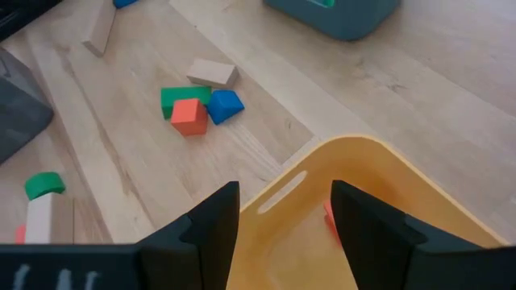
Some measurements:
The red block located at (189, 120) doesn't move. Which way, right or left, does the yellow bin located at (289, 258) need to travel in the image to reach it?
1. left
2. right
1
Is the blue block located at (224, 105) narrower than a width of 70 millimeters?
1. No
2. Yes
2
Is the measured width of the red block located at (189, 120) below 90 millimeters?
1. Yes
2. No
1
